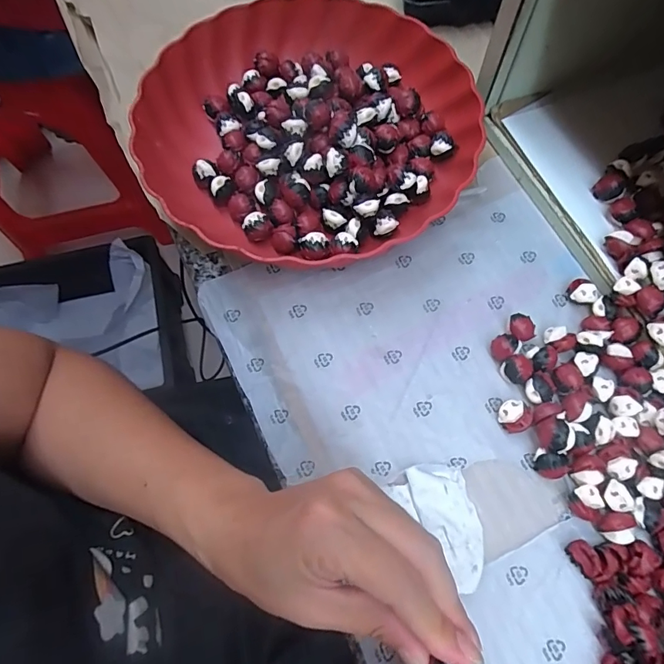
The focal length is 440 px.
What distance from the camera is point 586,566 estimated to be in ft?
0.791

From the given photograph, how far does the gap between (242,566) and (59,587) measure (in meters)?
0.088

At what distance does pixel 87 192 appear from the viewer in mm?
1349

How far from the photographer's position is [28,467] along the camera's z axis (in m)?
0.264

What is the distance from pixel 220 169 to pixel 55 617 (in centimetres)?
28.7

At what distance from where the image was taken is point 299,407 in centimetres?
29.1

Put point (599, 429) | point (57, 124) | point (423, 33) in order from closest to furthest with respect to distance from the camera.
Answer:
point (599, 429) < point (423, 33) < point (57, 124)

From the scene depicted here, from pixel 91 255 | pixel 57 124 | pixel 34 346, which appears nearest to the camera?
pixel 34 346

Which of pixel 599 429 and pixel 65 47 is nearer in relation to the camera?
pixel 599 429

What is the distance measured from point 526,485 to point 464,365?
0.270 ft

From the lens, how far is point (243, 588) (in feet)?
0.651

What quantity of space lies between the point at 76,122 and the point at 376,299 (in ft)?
2.529

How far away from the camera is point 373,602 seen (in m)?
0.180

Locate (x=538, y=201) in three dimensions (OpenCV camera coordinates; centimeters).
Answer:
(16.0, -10.2, 32.9)

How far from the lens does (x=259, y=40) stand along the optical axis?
0.362m

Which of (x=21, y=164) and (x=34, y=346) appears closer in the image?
(x=34, y=346)

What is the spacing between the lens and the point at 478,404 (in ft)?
0.927

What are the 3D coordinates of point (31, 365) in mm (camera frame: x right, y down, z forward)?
(-182, 20, 283)

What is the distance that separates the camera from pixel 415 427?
0.915 ft

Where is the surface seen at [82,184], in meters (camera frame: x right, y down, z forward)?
(-0.719, -0.431, 1.324)

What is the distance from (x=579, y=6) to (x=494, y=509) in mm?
326

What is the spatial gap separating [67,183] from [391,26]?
1278mm

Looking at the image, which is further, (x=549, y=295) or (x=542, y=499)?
(x=549, y=295)
